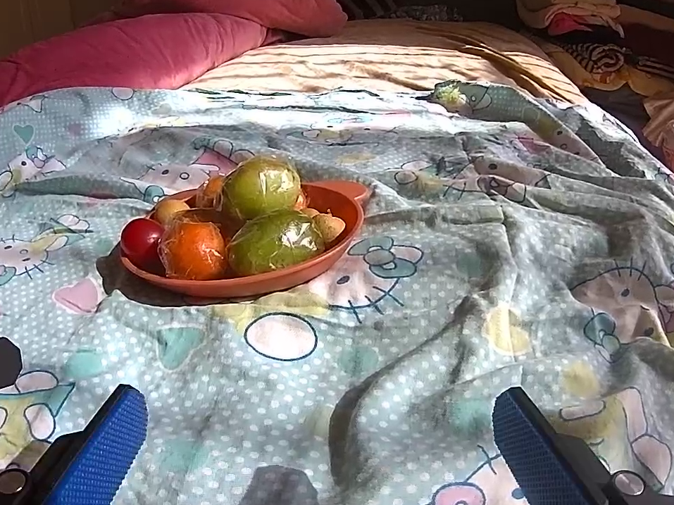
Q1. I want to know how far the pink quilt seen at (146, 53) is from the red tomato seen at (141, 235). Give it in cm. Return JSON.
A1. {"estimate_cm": 54.8}

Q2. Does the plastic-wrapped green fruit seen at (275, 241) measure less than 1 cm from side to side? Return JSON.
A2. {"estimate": false}

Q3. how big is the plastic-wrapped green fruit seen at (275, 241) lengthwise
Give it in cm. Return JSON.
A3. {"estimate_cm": 4.9}

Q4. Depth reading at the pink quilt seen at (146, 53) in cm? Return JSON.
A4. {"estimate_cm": 62.5}

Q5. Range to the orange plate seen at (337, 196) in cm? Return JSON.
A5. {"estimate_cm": 29.4}

